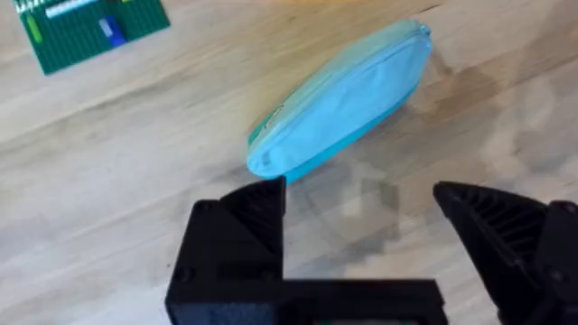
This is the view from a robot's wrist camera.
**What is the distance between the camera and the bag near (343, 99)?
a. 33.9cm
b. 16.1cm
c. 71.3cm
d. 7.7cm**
a

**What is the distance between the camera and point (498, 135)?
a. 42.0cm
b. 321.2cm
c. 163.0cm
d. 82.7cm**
a

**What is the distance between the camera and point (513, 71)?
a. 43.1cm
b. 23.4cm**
a

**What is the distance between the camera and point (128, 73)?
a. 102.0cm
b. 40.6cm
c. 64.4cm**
b

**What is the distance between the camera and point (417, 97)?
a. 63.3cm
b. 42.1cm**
b

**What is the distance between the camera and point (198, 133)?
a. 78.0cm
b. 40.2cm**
b

